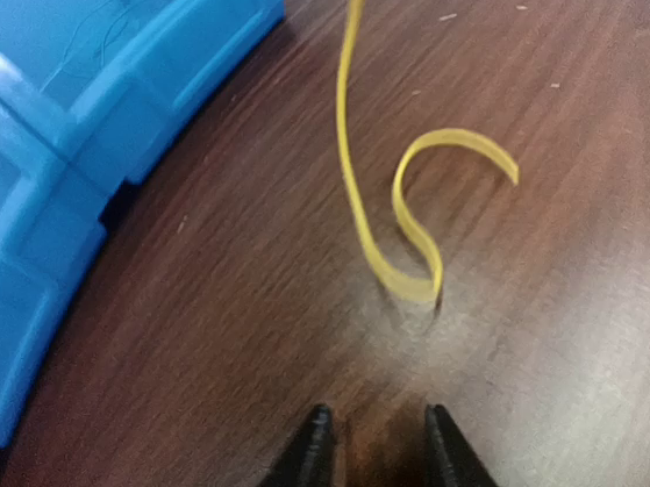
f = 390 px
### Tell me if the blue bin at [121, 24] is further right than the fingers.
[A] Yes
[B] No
[B]

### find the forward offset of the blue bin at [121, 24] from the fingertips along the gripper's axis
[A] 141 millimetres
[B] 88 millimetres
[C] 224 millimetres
[C]

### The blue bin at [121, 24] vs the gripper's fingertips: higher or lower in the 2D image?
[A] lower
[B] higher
[B]

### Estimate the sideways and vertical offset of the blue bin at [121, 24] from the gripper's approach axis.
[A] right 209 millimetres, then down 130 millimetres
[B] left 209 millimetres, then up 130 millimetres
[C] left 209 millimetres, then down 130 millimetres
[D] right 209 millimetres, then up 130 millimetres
[B]

